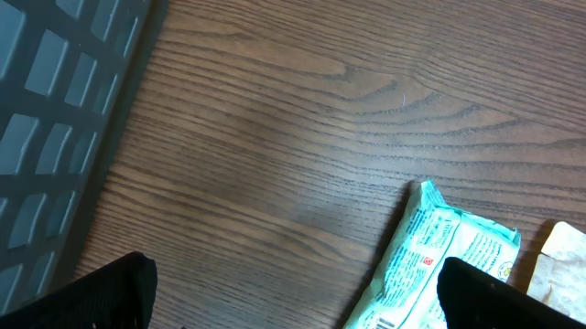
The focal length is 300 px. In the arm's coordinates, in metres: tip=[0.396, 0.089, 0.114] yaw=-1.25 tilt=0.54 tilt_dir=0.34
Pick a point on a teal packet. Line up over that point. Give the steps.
Teal packet: pixel (440, 233)
Going straight down, the gripper lands at: (294, 226)
Error right in the picture ≈ 0.090 m
Error up in the picture ≈ -0.001 m
Picture right, in the arm's axes = (cos(yaw), sin(yaw)) = (cos(-1.25), sin(-1.25)) = (0.315, -0.949)
Picture up, in the arm's axes = (-sin(yaw), cos(yaw)) = (0.949, 0.315)
Move = error right · picture right + error up · picture up = 0.090 · (0.315, -0.949) + (-0.001) · (0.949, 0.315) = (0.027, -0.086) m
Target = tip + move = (0.396, 0.089) + (0.027, -0.086) = (0.423, 0.003) m
Length of the move = √(0.027² + (-0.086)²) = 0.090 m
Lined up before moving (within 0.02 m)? 0.090 ≥ 0.02, so no
